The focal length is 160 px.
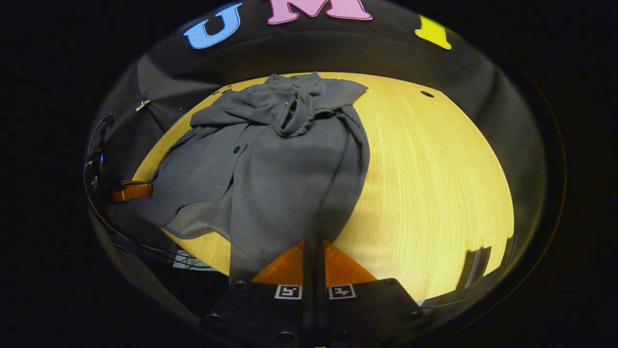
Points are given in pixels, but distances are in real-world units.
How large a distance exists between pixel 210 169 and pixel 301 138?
16.2cm

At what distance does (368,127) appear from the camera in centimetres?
27.4

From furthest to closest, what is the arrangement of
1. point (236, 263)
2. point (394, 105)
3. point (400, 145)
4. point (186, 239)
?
1. point (394, 105)
2. point (400, 145)
3. point (186, 239)
4. point (236, 263)

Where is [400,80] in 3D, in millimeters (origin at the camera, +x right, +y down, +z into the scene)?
(398, -480, 457)

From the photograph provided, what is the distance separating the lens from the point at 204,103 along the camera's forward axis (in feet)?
1.767

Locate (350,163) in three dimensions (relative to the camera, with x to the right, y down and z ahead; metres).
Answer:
(0.056, -0.023, 0.204)

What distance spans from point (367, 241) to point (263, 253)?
113 millimetres

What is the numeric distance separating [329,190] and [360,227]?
0.061 metres

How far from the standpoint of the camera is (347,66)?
0.462m

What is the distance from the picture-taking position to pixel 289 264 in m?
0.097

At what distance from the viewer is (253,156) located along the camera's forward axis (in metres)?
0.219

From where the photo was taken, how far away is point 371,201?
0.181m

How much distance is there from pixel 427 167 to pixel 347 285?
0.241 meters

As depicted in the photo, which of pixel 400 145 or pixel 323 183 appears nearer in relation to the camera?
pixel 323 183

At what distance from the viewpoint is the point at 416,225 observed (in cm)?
15.3

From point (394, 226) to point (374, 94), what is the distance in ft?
1.378

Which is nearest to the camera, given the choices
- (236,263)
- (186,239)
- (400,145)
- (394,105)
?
(236,263)

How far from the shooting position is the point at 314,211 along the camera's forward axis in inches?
6.53

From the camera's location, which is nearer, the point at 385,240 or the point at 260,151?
the point at 385,240

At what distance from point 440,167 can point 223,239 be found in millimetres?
362

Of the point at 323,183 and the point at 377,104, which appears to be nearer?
the point at 323,183

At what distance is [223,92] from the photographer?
0.558 m

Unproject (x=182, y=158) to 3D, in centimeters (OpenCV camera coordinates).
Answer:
(-28.1, -4.8, 25.5)
